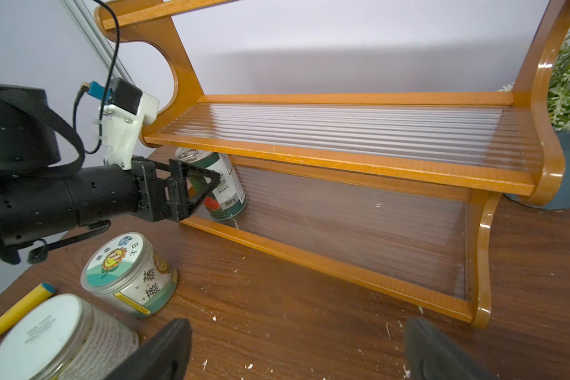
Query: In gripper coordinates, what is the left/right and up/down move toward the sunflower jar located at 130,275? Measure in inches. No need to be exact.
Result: Left 8 in, down 5 in.
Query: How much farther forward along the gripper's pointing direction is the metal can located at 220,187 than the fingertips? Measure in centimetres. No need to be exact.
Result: About 28 cm.
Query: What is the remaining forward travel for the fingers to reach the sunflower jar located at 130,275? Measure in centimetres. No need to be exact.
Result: About 16 cm.
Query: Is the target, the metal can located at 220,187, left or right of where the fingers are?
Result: Left.
